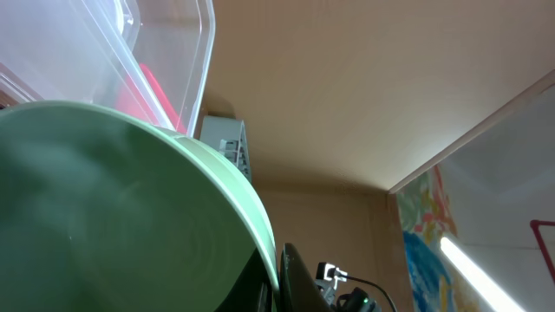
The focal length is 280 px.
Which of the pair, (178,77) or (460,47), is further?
(460,47)

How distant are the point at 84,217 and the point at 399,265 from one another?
1.21 meters

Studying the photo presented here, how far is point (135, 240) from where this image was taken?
5.02 inches

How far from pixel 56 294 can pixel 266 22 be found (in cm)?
50.4

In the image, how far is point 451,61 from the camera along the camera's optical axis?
1.839ft

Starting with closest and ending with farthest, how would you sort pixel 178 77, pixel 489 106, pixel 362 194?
pixel 178 77 → pixel 489 106 → pixel 362 194

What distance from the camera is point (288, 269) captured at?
72 mm

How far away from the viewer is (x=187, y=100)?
0.953 feet

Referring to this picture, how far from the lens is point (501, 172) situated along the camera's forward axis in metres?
2.06

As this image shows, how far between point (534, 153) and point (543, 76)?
6.011 feet

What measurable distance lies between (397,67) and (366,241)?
80.6cm

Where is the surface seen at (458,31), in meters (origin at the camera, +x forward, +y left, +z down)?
(0.500, -0.324, -0.226)

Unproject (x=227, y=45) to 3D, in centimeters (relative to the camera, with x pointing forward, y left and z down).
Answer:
(56.6, 10.2, -22.5)

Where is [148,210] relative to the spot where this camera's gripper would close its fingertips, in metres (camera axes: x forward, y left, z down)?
(0.030, 0.057, -0.010)

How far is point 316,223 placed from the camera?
1229mm

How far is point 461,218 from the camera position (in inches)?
84.78

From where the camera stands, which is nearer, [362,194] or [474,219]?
[362,194]

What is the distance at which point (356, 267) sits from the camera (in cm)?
113.3

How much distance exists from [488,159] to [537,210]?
0.47m

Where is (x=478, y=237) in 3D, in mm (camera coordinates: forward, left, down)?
(2049, -1474, 589)

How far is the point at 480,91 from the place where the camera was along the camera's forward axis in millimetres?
629

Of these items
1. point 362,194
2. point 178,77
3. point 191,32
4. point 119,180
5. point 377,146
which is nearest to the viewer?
point 119,180

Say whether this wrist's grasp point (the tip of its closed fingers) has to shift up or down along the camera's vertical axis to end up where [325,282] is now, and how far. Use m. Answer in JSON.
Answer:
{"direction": "down", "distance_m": 0.227}

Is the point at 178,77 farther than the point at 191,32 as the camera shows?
No

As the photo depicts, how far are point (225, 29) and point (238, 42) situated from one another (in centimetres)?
3.9

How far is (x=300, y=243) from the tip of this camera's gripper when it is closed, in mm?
1157

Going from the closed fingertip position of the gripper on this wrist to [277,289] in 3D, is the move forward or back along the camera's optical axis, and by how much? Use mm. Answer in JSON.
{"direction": "back", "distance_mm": 25}
